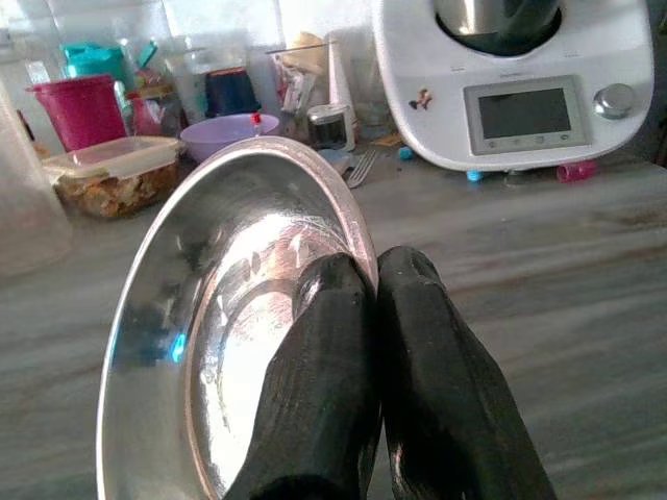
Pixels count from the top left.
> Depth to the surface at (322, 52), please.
63.3 centimeters
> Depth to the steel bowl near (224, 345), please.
17.6 centimeters
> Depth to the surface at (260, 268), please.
17.0 centimeters
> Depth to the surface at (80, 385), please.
25.1 centimeters
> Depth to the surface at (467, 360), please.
6.3 centimeters
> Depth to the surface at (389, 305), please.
7.7 centimeters
